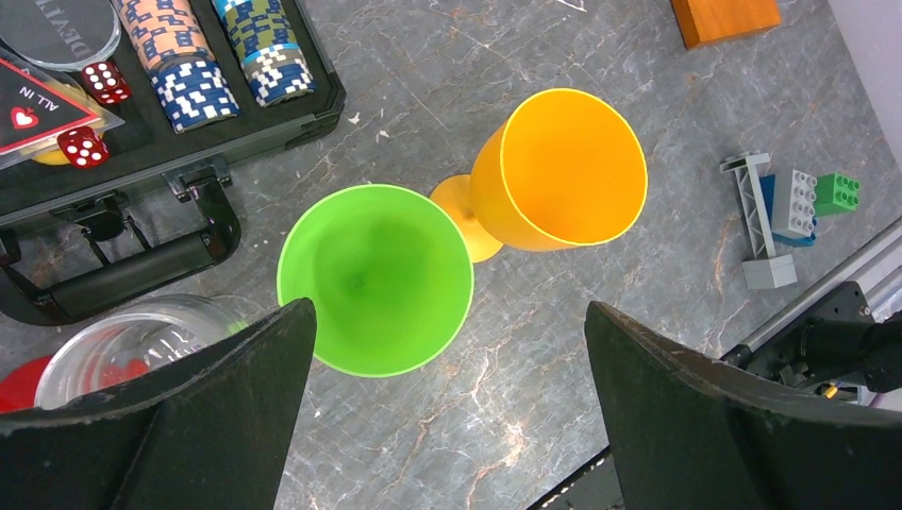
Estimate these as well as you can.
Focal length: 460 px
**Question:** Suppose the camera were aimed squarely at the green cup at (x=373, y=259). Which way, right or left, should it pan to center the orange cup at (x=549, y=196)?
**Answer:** right

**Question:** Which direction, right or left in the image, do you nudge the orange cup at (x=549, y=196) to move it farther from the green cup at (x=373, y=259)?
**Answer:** right

